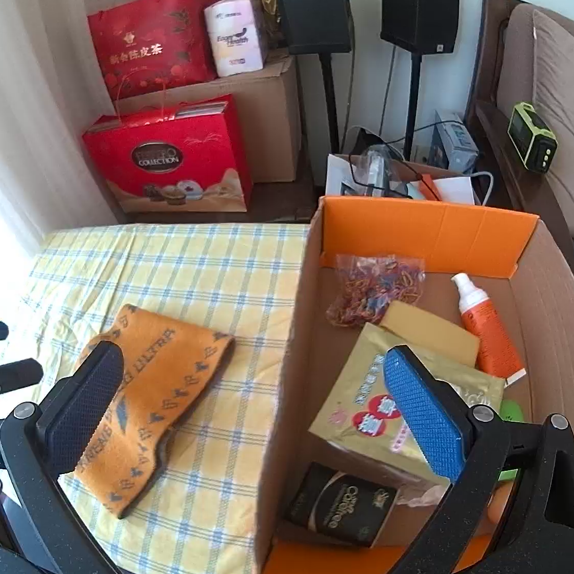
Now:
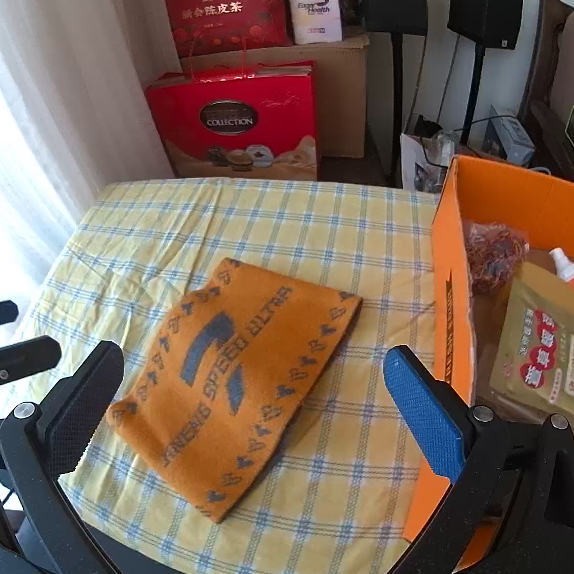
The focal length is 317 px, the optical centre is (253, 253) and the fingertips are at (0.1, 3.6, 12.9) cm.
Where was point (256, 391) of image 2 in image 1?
[134, 417]
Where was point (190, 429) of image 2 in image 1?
[99, 444]
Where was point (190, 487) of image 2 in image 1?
[98, 488]
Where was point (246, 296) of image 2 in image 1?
[138, 338]
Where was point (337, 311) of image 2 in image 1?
[211, 350]
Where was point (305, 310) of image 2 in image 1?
[183, 349]
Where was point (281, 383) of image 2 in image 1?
[154, 411]
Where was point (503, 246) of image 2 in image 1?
[389, 279]
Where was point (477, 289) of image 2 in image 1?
[354, 325]
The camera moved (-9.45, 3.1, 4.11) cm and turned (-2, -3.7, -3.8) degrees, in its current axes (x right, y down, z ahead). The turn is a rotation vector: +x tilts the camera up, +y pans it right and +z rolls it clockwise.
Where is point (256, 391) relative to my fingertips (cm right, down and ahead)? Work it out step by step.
In image 1: (134, 417)
Lens distortion: too large to triangulate
Depth by eye: about 19.5 cm
Right of the camera: about 0.2 cm
Down from the camera: about 9.2 cm
From the fingertips = (right, down, depth) - fingertips = (0.2, 9.2, 19.5) - (0.1, 3.6, 12.9) = (0.1, 5.6, 6.6) cm
Between the fingers? no
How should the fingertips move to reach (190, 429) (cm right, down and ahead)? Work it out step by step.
In image 1: (99, 444)
Lens distortion: too large to triangulate
Depth by eye: about 20.6 cm
Right of the camera: about -4.7 cm
Down from the camera: about 13.1 cm
From the fingertips = (right, down, depth) - fingertips = (-4.7, 13.1, 20.6) - (0.1, 3.6, 12.9) = (-4.8, 9.5, 7.7) cm
Between the fingers? no
